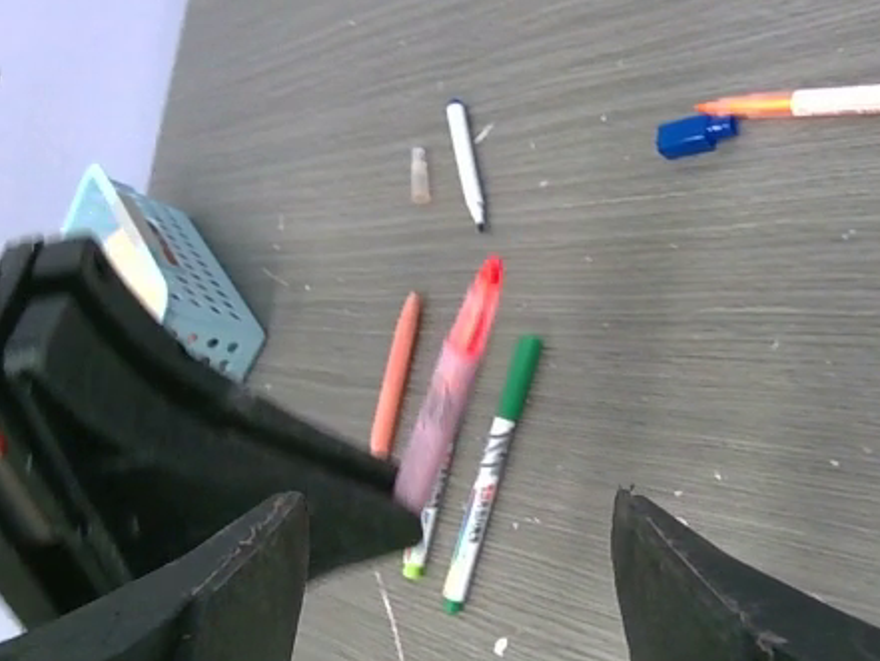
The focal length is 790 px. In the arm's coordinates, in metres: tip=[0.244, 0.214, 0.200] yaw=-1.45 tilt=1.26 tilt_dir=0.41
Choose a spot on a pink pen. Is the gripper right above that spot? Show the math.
Pink pen: pixel (438, 424)
Going straight down, the gripper lands at: (803, 564)
Gap right in the image ≈ -0.043 m
Gap up in the image ≈ 0.031 m
Image right, in the arm's axes = (cos(yaw), sin(yaw)) = (cos(-1.45), sin(-1.45)) = (0.121, -0.993)
Image up, in the arm's axes = (-sin(yaw), cos(yaw)) = (0.993, 0.121)
Move = gap right × image right + gap up × image up = -0.043 × (0.121, -0.993) + 0.031 × (0.993, 0.121) = (0.026, 0.046) m
New position = tip + move = (0.244, 0.214) + (0.026, 0.046) = (0.270, 0.260) m
Distance to move = √(0.026² + 0.046²) = 0.053 m
Lined up (within 0.02 m)? 0.053 ≥ 0.02, so no
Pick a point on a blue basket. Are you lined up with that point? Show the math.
Blue basket: pixel (210, 318)
Going straight down, the gripper lands at: (803, 564)
Gap right in the image ≈ -0.339 m
Gap up in the image ≈ 0.174 m
Image right, in the arm's axes = (cos(yaw), sin(yaw)) = (cos(-1.45), sin(-1.45)) = (0.121, -0.993)
Image up, in the arm's axes = (-sin(yaw), cos(yaw)) = (0.993, 0.121)
Move = gap right × image right + gap up × image up = -0.339 × (0.121, -0.993) + 0.174 × (0.993, 0.121) = (0.132, 0.358) m
New position = tip + move = (0.244, 0.214) + (0.132, 0.358) = (0.376, 0.572) m
Distance to move = √(0.132² + 0.358²) = 0.382 m
Lined up (within 0.02 m)? 0.382 ≥ 0.02, so no
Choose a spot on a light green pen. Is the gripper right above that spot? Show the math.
Light green pen: pixel (525, 358)
Going straight down, the gripper lands at: (803, 564)
Gap right in the image ≈ -0.115 m
Gap up in the image ≈ 0.104 m
Image right, in the arm's axes = (cos(yaw), sin(yaw)) = (cos(-1.45), sin(-1.45)) = (0.121, -0.993)
Image up, in the arm's axes = (-sin(yaw), cos(yaw)) = (0.993, 0.121)
Move = gap right × image right + gap up × image up = -0.115 × (0.121, -0.993) + 0.104 × (0.993, 0.121) = (0.089, 0.127) m
New position = tip + move = (0.244, 0.214) + (0.089, 0.127) = (0.333, 0.341) m
Distance to move = √(0.089² + 0.127²) = 0.155 m
Lined up (within 0.02 m)? 0.155 ≥ 0.02, so no
